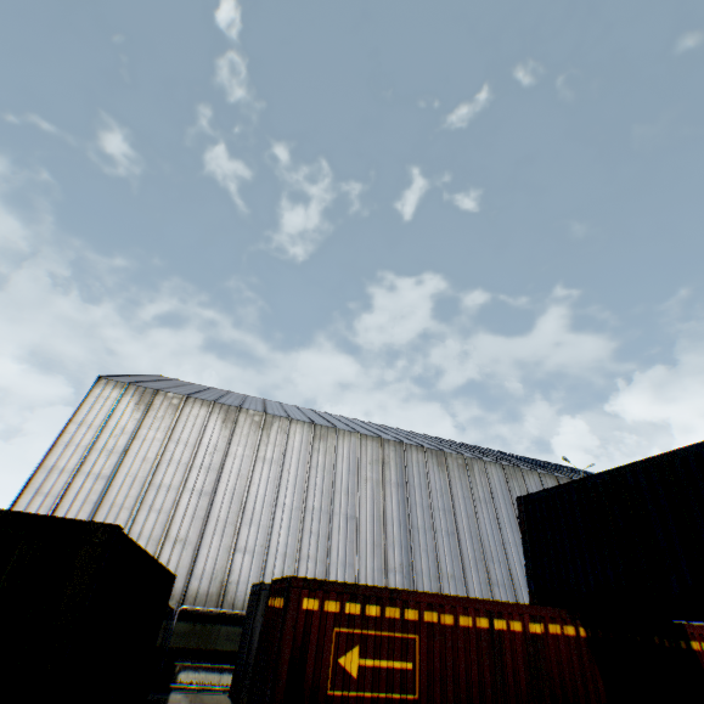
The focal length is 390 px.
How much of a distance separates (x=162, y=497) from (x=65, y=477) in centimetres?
403

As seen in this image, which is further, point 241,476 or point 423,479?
point 423,479

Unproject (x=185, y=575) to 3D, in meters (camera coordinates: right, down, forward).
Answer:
(-6.73, 9.14, 16.20)

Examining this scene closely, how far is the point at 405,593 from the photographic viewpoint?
8593mm

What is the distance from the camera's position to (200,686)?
12625 millimetres

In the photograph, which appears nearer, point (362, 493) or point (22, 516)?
point (22, 516)

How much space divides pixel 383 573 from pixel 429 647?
1133cm

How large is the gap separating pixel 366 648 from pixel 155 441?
15.3 meters

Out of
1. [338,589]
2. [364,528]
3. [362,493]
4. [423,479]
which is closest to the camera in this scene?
[338,589]

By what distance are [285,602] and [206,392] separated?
2151 centimetres

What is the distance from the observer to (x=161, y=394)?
69.9 ft

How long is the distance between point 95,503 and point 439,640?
1529cm

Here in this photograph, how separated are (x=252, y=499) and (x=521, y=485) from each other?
17.0 m

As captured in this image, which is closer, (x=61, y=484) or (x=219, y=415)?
(x=61, y=484)

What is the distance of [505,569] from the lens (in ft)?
68.3

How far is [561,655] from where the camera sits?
29.4 feet

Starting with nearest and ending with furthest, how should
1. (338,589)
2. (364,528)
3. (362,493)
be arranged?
(338,589), (364,528), (362,493)

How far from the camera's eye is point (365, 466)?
22.4 meters

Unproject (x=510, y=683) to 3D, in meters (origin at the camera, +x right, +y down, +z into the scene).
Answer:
(3.39, 7.14, 8.36)

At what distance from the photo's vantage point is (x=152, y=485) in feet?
59.4

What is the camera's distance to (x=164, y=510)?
17.6m

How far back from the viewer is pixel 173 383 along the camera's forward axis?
92.0ft

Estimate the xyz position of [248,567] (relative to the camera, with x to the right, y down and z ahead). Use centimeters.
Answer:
(-443, 934, 1711)
